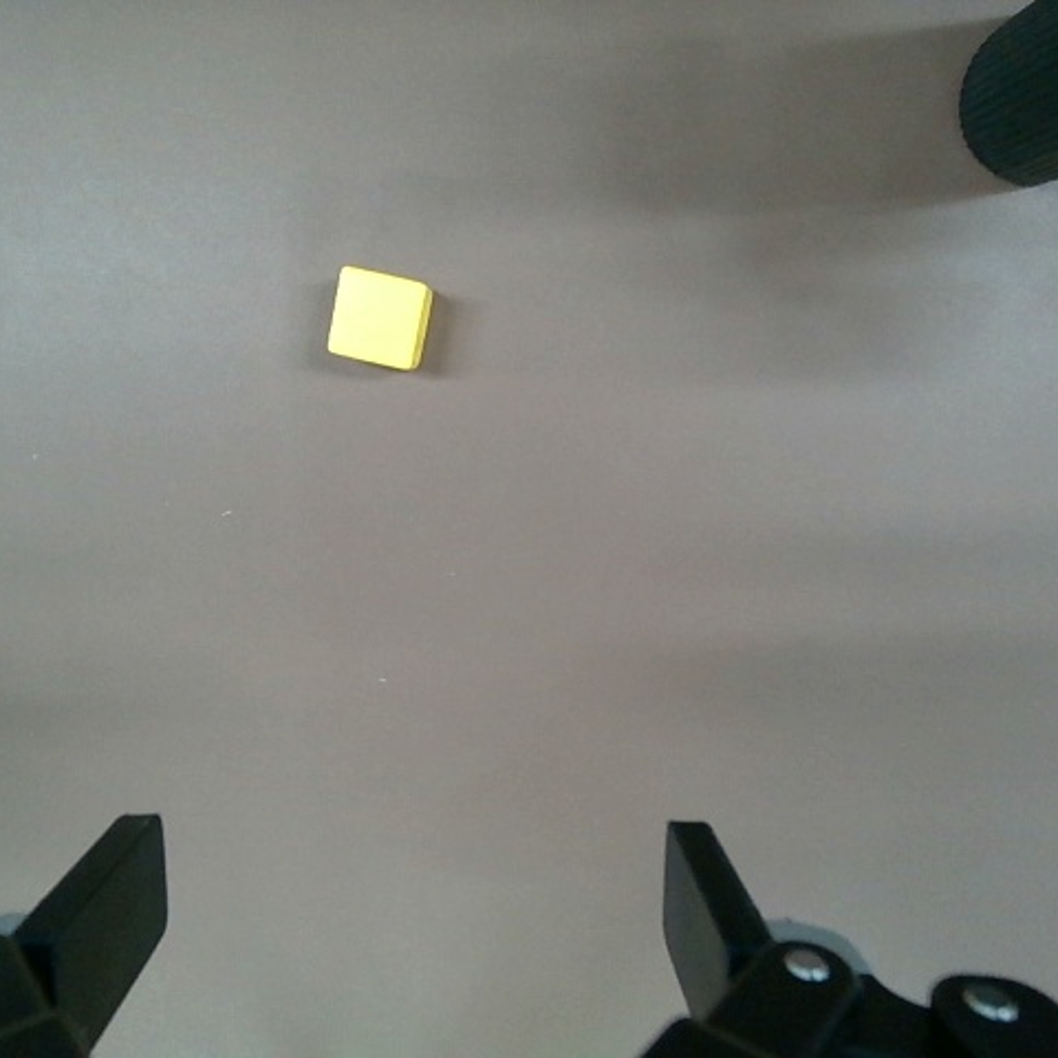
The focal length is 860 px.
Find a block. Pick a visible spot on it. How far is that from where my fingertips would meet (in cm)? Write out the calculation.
Where the fingertips would meet: at (423, 843), depth ≈ 16.4 cm
Block: at (380, 316), depth ≈ 48.8 cm
Ahead = object depth - fingertip depth = 48.8 - 16.4 = 32.4 cm
Right of the fingertips ≈ -4.6 cm
Down from the fingertips ≈ -18.3 cm
Distance = √(ahead² + right² + down²) = √(32.4² + (-4.6)² + (-18.3)²) = 37.5 cm
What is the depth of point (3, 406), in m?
0.55
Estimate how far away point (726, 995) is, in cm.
10.2
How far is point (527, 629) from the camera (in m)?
0.57
